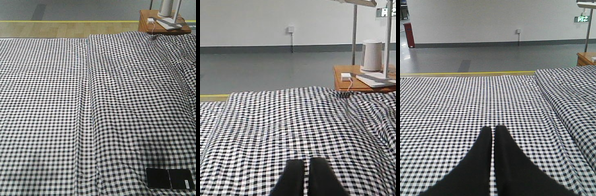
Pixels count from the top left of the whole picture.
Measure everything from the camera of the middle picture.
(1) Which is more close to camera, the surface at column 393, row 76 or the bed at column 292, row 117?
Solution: The bed at column 292, row 117
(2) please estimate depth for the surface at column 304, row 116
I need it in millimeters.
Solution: 1143 mm
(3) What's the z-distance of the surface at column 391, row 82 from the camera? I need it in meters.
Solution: 1.694 m
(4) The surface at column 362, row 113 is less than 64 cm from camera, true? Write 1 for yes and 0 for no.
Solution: 0
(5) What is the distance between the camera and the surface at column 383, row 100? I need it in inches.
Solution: 55.1 in
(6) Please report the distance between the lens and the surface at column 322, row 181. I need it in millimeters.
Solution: 96 mm
